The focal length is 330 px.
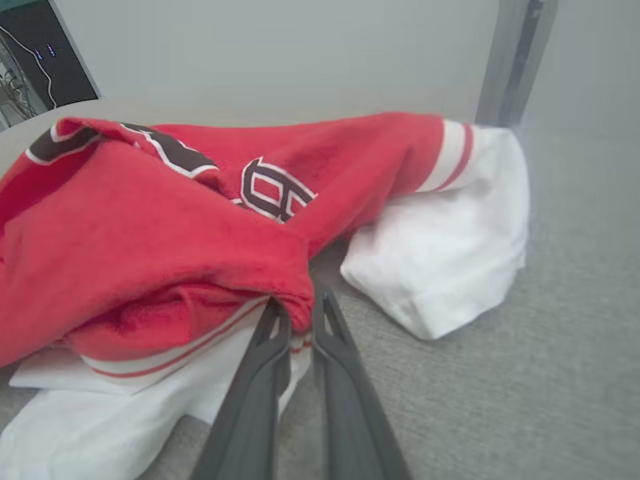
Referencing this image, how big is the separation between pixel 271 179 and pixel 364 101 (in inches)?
20.50

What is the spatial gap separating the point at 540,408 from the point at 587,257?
0.090 m

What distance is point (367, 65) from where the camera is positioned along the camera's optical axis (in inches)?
22.67

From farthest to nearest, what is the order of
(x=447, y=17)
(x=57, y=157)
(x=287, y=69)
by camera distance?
(x=287, y=69)
(x=447, y=17)
(x=57, y=157)

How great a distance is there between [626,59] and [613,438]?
0.532 metres

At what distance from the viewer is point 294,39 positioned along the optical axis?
0.597 m

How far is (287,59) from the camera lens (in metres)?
0.627

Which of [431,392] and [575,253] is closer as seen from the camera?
[431,392]

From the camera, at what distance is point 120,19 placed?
2.378ft

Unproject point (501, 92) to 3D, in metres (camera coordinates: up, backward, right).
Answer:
(0.222, -0.527, 0.273)

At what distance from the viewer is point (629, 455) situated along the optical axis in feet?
0.334

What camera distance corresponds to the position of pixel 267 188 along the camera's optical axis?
0.502ft

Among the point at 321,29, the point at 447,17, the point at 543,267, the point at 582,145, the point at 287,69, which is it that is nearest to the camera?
the point at 543,267

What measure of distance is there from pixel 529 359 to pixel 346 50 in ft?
1.892

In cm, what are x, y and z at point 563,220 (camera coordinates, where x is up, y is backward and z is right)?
(1.1, -18.9, 13.3)

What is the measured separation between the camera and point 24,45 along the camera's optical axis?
1.293 meters

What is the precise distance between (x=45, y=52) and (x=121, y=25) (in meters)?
1.036

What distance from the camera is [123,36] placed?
0.751m

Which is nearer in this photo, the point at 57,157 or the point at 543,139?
the point at 57,157

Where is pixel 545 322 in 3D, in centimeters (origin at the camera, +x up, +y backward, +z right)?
(-3.5, -14.0, 9.4)

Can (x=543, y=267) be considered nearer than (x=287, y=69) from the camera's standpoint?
Yes

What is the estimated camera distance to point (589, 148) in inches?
10.12

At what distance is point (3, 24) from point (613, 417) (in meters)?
1.966
